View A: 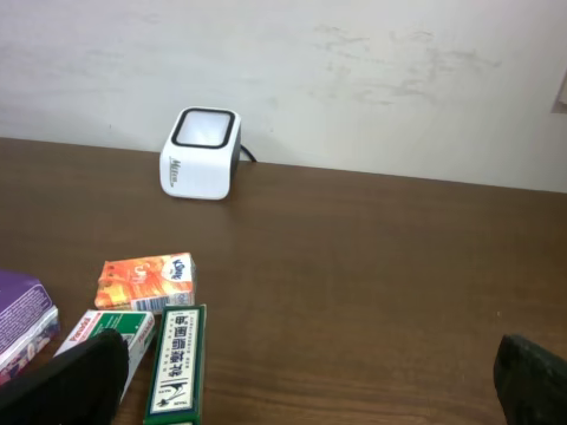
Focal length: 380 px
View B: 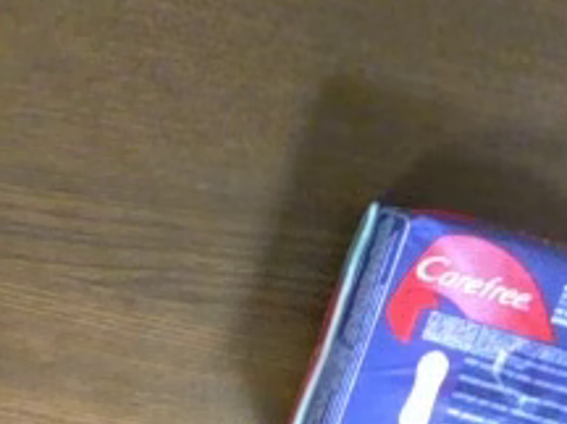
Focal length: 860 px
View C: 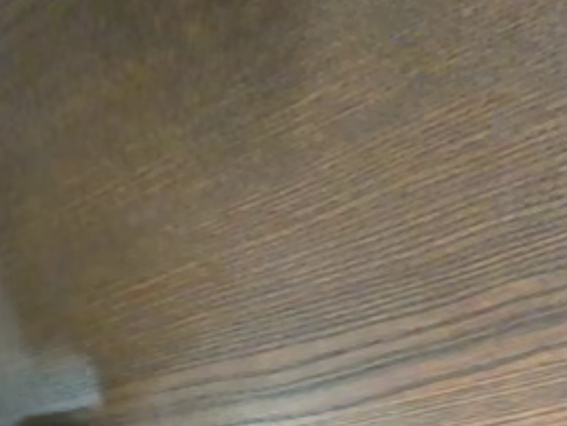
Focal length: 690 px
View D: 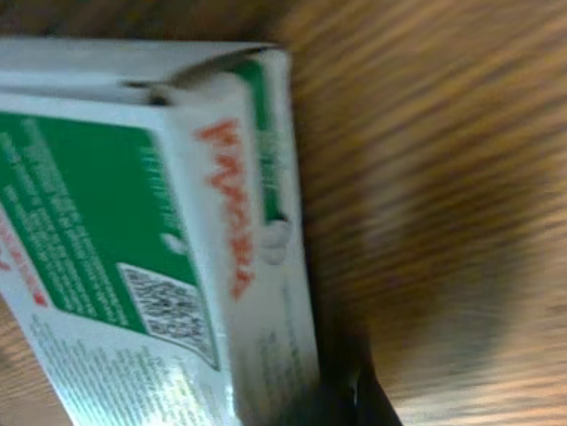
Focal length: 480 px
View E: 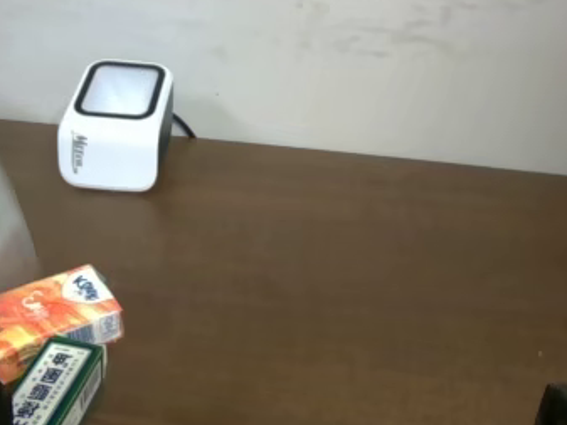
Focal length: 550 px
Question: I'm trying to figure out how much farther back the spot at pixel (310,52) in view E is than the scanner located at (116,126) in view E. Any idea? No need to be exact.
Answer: 10 cm

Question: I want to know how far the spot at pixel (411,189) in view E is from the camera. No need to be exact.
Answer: 57 cm

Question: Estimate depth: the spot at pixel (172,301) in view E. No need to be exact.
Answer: 38 cm

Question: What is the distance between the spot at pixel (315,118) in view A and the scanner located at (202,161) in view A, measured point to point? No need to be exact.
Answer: 20 cm

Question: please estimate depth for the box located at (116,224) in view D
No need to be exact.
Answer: 7 cm

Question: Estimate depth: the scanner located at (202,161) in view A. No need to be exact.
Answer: 49 cm

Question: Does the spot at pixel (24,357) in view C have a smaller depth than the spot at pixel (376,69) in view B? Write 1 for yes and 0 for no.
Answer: 1

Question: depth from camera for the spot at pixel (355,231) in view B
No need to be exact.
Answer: 36 cm

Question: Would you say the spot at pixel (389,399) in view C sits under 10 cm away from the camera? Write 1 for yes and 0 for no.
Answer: 0

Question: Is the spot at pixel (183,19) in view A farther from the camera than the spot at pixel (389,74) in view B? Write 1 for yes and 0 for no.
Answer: 1

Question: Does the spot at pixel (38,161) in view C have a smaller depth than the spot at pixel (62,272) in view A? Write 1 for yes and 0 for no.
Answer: 1

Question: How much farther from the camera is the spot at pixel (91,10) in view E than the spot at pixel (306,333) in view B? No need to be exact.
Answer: 21 cm

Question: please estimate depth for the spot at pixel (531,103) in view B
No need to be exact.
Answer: 37 cm

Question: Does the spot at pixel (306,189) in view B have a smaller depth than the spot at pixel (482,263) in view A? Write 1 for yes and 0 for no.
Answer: 1

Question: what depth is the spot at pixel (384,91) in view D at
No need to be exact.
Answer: 6 cm

